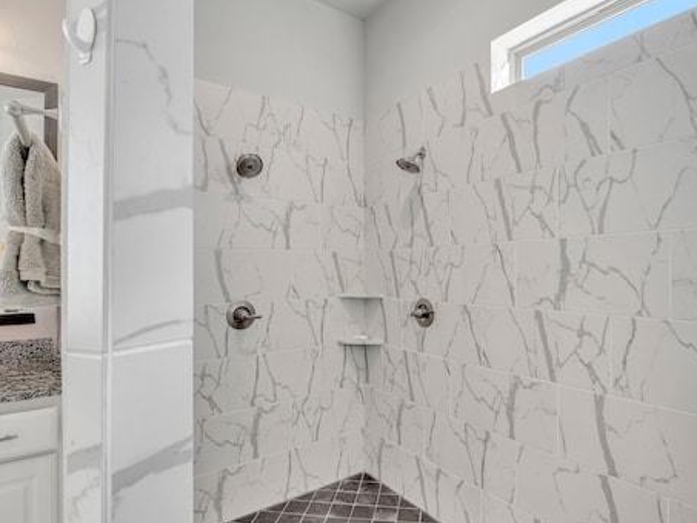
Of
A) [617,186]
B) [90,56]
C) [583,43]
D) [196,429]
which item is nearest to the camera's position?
[90,56]

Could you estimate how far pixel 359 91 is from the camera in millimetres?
2573

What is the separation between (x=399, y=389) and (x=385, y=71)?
1781 millimetres

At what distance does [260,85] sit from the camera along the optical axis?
2242 mm

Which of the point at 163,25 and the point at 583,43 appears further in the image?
the point at 583,43

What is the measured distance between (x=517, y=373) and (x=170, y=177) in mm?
1497

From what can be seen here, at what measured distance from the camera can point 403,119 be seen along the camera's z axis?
7.42ft

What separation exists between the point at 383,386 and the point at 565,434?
1061 millimetres

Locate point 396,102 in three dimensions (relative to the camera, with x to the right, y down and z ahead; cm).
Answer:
(27, -87, 233)

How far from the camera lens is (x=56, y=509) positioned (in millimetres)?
1376

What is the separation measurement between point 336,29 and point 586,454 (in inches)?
96.6

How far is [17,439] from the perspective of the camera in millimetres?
1351

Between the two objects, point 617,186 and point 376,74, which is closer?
point 617,186

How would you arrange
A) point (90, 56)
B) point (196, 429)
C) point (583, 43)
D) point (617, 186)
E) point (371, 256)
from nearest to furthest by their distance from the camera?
point (90, 56) → point (617, 186) → point (583, 43) → point (196, 429) → point (371, 256)

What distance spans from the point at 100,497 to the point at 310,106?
7.20ft

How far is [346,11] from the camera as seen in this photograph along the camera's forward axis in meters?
2.51

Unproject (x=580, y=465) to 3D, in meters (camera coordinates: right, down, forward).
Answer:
(0.81, 0.71, 1.40)

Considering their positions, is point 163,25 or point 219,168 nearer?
point 163,25

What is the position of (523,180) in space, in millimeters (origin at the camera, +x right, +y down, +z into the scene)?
(694, -317, 1636)

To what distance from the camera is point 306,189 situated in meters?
2.34

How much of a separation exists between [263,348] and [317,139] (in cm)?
118

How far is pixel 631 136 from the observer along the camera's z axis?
131 cm

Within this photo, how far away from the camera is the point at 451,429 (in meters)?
1.91
